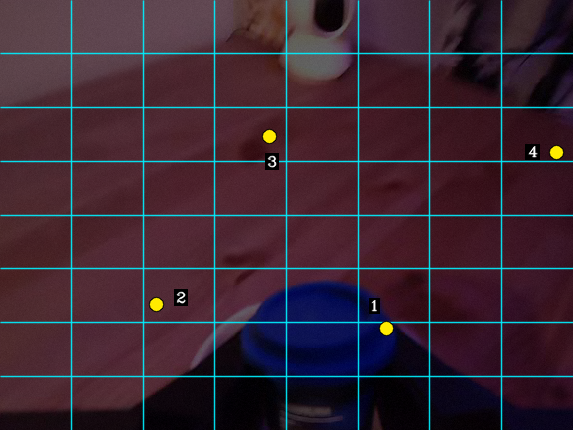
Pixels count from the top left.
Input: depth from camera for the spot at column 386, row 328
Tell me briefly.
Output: About 95 mm.
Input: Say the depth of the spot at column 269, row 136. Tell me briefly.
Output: Estimated at 439 mm.
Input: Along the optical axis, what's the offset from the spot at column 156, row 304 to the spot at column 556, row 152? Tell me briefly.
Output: 169 mm more distance.
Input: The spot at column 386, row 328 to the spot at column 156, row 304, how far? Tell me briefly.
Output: Roughly 216 mm.
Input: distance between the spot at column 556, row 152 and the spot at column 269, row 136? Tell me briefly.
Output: Close to 295 mm.
